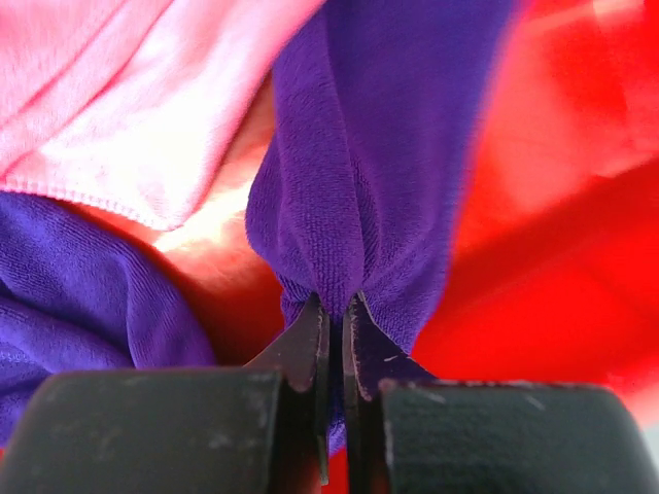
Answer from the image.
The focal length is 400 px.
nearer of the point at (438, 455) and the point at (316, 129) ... point at (438, 455)
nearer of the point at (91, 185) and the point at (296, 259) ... point at (296, 259)
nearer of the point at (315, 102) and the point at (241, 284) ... point at (315, 102)
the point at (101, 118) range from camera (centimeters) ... 15.8
